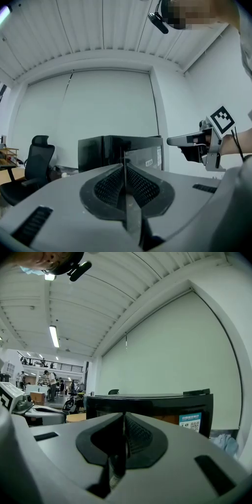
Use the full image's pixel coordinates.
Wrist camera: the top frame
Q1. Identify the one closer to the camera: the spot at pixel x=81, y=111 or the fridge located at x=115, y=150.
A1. the fridge located at x=115, y=150

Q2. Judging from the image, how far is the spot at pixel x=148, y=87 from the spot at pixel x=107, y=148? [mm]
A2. about 1607 mm

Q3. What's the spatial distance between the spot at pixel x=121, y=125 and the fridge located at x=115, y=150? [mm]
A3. about 1012 mm

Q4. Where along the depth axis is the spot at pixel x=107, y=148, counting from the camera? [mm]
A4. about 172 mm

